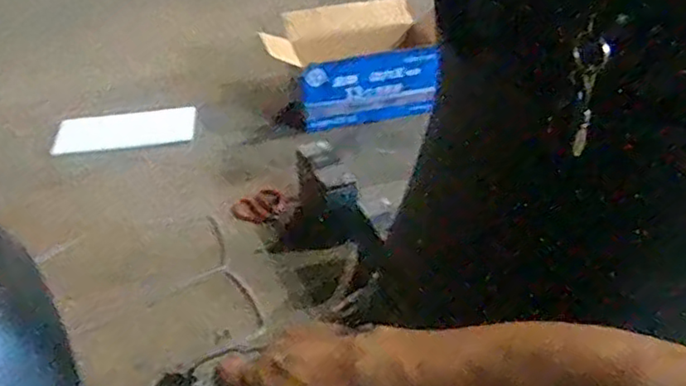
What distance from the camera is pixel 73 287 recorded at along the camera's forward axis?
130.3 cm

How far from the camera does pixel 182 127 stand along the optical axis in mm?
1775

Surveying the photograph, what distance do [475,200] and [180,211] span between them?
97.3cm

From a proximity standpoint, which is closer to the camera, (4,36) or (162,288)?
(162,288)

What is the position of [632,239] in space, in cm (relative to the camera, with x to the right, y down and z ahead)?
(26.9, 4.4, 58.7)

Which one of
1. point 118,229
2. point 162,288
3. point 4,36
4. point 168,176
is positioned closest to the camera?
point 162,288

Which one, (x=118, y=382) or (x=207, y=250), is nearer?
(x=118, y=382)

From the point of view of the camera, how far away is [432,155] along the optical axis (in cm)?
69.0

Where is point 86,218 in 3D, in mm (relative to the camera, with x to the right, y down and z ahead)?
(-600, 59, 1476)

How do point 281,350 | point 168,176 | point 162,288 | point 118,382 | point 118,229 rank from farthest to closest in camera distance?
point 168,176, point 118,229, point 162,288, point 118,382, point 281,350

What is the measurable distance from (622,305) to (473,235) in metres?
0.17

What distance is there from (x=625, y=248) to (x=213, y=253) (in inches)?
37.21

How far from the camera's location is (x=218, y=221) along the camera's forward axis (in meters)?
1.44

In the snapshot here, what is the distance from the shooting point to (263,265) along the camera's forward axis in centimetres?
134.0

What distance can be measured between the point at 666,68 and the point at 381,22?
141.3 cm

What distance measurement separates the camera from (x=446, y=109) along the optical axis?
2.096ft

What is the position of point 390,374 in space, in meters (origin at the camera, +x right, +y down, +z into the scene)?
(0.033, 0.125, 0.432)

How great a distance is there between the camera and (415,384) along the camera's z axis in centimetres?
42.6

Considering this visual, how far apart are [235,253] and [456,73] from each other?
34.10 inches

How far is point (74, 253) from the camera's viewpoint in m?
1.39

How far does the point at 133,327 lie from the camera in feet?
4.08

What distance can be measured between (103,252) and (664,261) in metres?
1.16

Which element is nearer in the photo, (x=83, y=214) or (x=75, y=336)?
(x=75, y=336)
